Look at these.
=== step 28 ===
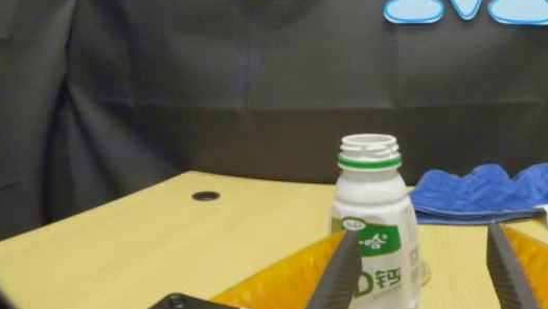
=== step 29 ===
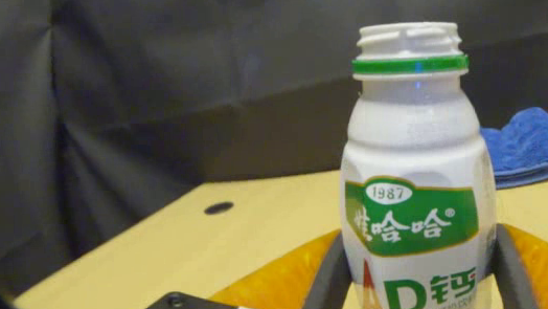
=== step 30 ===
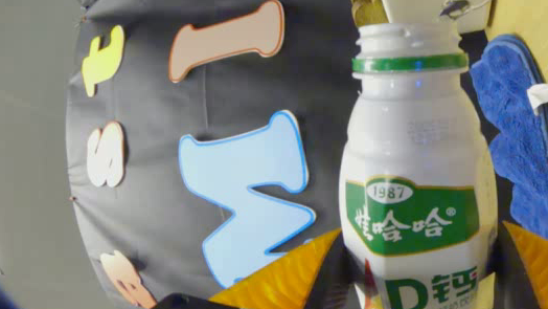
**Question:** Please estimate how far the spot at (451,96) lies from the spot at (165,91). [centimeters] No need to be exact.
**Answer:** roughly 75 cm

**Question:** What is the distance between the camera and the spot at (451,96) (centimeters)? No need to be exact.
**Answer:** roughly 9 cm

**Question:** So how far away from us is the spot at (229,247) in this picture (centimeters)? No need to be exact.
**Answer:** roughly 67 cm

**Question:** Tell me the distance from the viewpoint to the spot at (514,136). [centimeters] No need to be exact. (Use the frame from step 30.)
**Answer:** roughly 33 cm

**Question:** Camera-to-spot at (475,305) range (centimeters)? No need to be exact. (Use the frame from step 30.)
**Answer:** roughly 10 cm

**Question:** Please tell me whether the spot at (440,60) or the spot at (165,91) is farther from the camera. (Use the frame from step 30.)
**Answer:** the spot at (165,91)

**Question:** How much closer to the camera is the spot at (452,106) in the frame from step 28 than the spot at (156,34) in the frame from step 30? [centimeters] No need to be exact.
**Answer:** 24 cm

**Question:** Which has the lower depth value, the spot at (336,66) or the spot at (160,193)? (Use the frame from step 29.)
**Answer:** the spot at (336,66)

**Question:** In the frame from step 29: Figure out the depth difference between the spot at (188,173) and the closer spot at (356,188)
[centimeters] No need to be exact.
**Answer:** roughly 69 cm

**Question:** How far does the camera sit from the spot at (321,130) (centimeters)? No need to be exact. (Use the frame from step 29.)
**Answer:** roughly 61 cm

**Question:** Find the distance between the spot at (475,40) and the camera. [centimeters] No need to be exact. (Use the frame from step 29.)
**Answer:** roughly 44 cm

